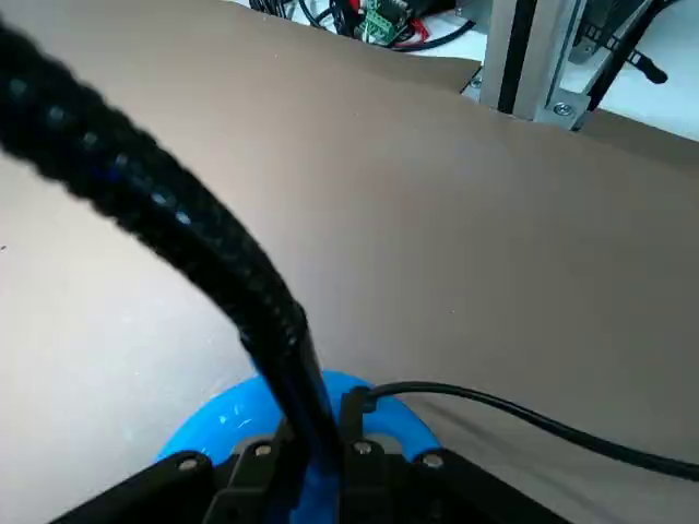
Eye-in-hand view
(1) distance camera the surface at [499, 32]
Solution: 21.9 centimeters.
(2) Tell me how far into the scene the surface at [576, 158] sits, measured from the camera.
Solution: 23.5 centimeters.
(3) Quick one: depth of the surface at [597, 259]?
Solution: 20.0 centimeters.
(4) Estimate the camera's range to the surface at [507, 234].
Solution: 21.5 centimeters.
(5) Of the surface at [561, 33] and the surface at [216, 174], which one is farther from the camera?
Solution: The surface at [216, 174].
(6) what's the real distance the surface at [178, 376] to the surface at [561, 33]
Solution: 25.1 centimeters.
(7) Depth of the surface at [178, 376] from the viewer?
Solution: 19.7 centimeters.
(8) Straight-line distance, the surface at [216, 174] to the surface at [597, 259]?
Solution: 22.1 centimeters.
